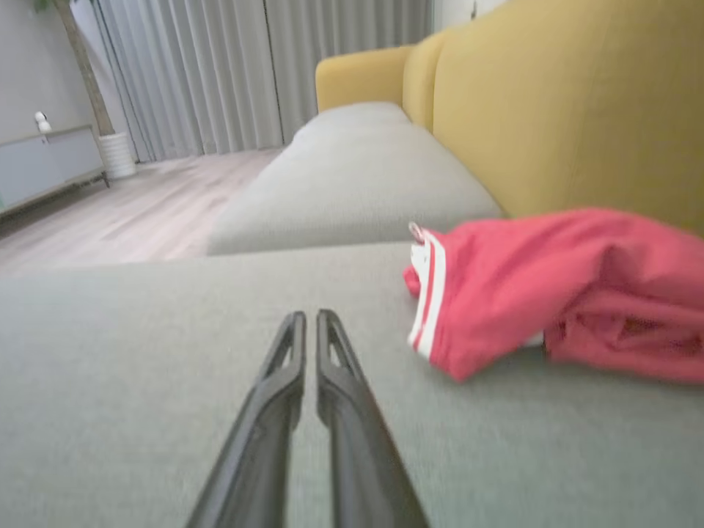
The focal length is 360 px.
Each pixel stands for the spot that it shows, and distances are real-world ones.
est. distance pixel x=197, y=468 to pixel x=282, y=111: 3917 millimetres
est. distance pixel x=413, y=178 to pixel x=65, y=31: 3768 millimetres
est. distance pixel x=105, y=291 to pixel x=320, y=281: 251 millimetres
nearer item, pixel x=282, y=111 vs pixel x=320, y=281: Pixel x=320, y=281
